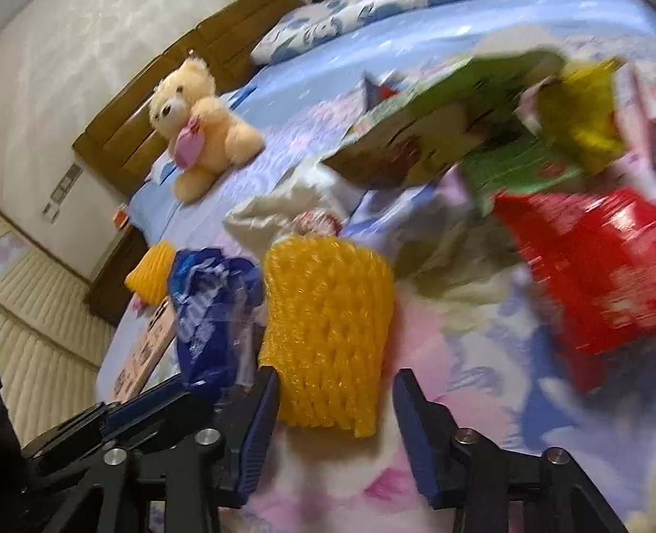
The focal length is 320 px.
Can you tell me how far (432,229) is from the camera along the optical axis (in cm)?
17.0

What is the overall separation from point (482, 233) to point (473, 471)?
0.118 meters

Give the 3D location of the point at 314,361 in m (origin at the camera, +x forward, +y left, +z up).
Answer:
(0.114, 0.005, -0.034)

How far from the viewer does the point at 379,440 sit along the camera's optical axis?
121 mm

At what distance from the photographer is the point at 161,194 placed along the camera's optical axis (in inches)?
40.56

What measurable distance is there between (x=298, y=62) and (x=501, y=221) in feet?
4.532

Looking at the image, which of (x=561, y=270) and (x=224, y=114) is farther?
(x=224, y=114)

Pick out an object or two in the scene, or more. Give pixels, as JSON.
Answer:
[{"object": "yellow foam net", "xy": [324, 330]}]

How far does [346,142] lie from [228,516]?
206mm

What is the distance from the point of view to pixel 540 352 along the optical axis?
0.101 m

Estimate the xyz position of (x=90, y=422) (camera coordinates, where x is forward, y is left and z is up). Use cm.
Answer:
(12.6, 13.2, -8.2)

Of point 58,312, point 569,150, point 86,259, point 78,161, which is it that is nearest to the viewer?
point 569,150

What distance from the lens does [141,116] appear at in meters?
1.506

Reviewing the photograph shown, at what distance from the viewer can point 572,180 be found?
0.101 meters

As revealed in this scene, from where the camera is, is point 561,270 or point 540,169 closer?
point 561,270

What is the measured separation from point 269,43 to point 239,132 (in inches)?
62.42

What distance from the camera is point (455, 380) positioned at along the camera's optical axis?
0.384 feet

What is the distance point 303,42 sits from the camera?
130.3cm
